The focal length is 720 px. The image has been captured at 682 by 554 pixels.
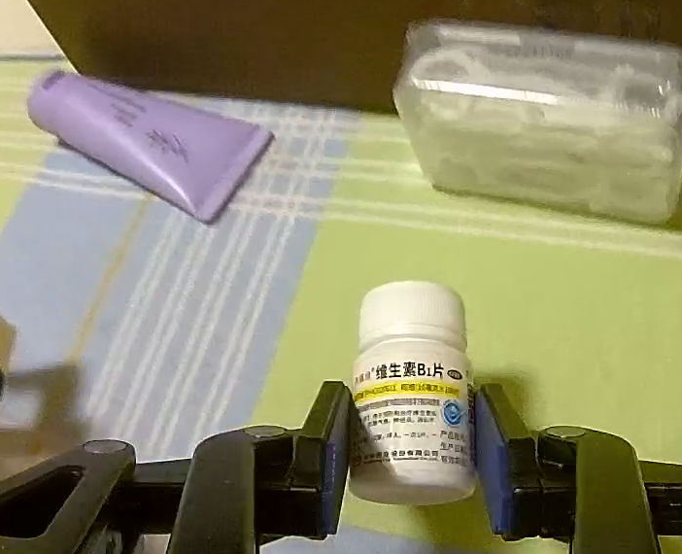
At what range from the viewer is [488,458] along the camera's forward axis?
115 mm

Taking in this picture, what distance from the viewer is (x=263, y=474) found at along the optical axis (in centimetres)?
9.9

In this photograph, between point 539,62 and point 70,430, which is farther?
point 70,430

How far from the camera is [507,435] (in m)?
0.107

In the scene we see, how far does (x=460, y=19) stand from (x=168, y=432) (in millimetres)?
158

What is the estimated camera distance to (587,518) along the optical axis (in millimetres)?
74

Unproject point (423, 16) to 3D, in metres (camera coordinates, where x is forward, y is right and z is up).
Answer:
(0.212, 0.024, 0.080)

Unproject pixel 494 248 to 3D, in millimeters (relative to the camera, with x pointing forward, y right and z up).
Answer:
(229, 49, 9)

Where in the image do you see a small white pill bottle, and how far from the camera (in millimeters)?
(413,395), 135 millimeters

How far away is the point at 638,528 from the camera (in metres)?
0.070

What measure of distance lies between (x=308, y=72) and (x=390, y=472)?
0.565ft

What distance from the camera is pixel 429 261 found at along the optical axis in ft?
0.763

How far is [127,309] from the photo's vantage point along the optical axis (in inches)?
10.04

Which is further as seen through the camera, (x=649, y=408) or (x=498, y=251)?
(x=498, y=251)

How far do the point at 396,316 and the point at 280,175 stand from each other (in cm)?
13.4

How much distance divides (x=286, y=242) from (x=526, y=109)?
3.76 inches

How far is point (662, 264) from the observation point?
20.9 cm

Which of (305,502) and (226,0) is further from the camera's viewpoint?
(226,0)
